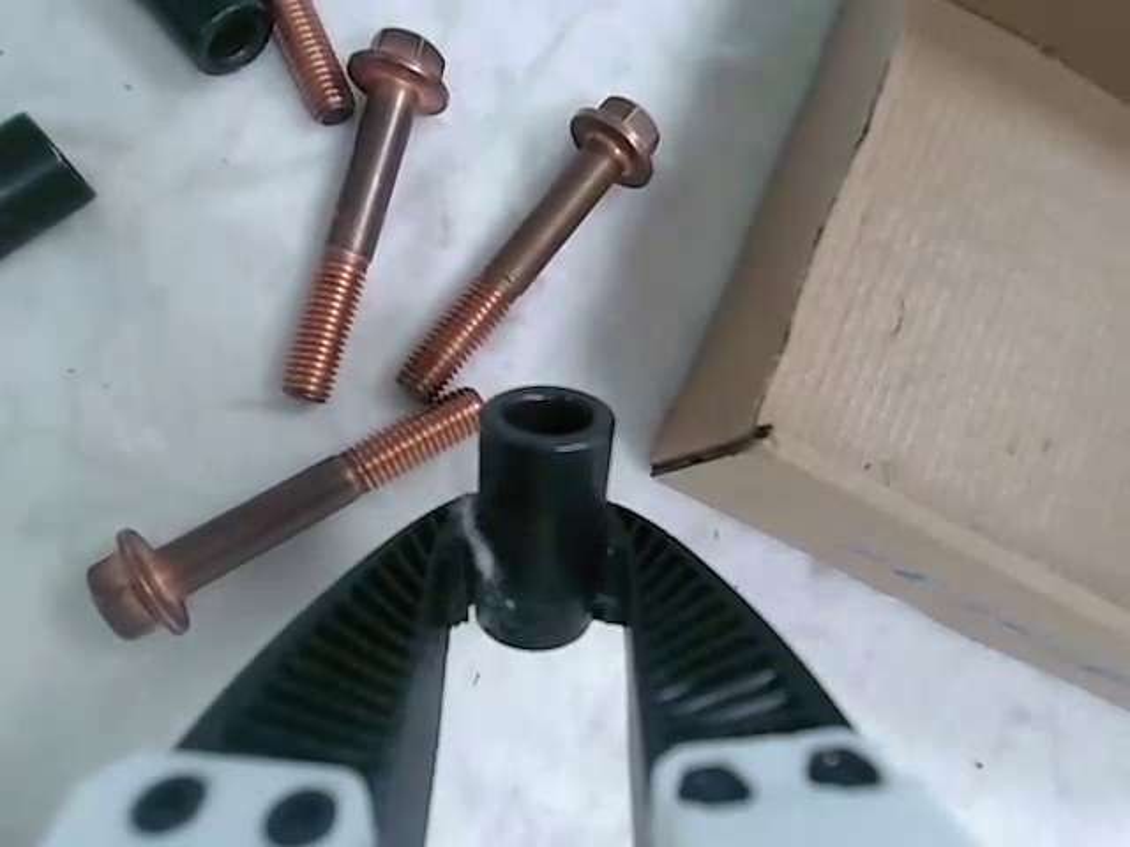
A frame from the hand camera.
Input: Determine the physical width of the black sleeve. Tell me briefly.
Output: Close to 22 mm.
Input: How far is the black sleeve from me, looking through this camera? Tell me briefly.
Output: It's about 117 mm away.
Input: What would the black sleeve measure tip to tip? Tell me briefly.
Output: 43 mm end to end.
Input: Please estimate how far the cardboard box at pixel (954,265) lies from the black sleeve at pixel (544,503). Tell me briefly.
Output: Roughly 156 mm.
